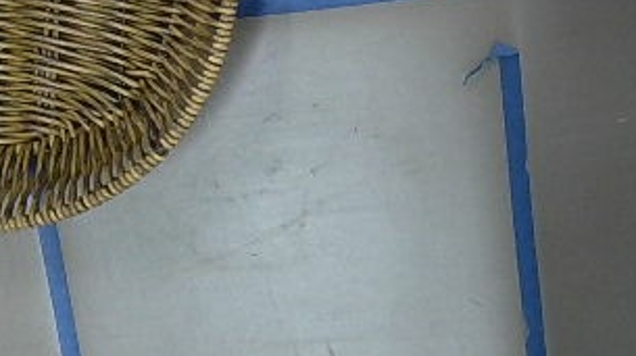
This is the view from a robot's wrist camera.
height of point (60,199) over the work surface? Its height is 35 millimetres.
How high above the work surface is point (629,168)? Its height is 0 millimetres.
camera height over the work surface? It's 460 millimetres up.
